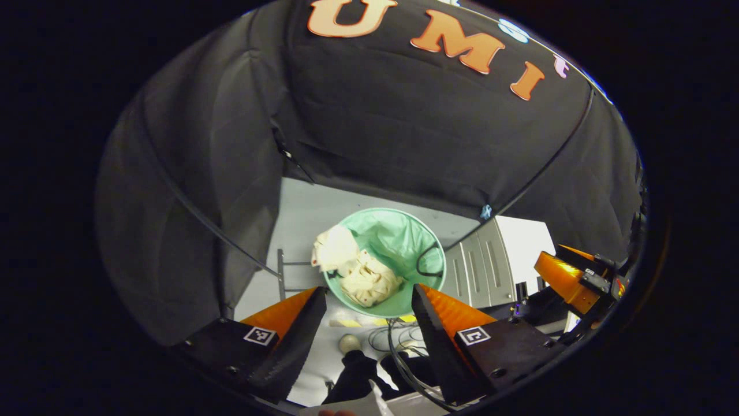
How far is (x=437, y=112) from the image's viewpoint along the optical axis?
2.218 ft

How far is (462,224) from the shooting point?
4.502ft

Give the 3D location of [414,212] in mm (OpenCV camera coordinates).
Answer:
(348, 15, 1333)

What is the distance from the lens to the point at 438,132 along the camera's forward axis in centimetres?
76.7

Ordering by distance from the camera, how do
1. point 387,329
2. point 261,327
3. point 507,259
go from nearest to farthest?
point 261,327 → point 507,259 → point 387,329

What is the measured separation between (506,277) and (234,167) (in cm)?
119.1

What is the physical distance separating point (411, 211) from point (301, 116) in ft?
3.340

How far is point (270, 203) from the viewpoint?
978 mm

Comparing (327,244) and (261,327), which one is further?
(327,244)

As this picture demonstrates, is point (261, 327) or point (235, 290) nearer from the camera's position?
point (261, 327)

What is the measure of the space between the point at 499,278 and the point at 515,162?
0.758 metres

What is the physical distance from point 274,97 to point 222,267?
2.986 feet

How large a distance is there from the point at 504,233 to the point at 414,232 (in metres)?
0.388

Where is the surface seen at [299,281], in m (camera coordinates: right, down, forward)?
(-0.359, 0.423, 0.867)

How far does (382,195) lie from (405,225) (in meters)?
0.607

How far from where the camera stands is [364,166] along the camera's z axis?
1059 millimetres

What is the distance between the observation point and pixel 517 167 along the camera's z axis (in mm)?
816

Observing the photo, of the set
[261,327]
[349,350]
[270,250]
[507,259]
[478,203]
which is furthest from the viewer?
[478,203]

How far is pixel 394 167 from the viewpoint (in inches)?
40.88

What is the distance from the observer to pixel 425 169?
3.318 feet

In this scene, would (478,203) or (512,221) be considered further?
(478,203)

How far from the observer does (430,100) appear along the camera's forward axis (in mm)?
629

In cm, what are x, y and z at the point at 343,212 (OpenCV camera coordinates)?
(-16.1, 0.9, 120.1)
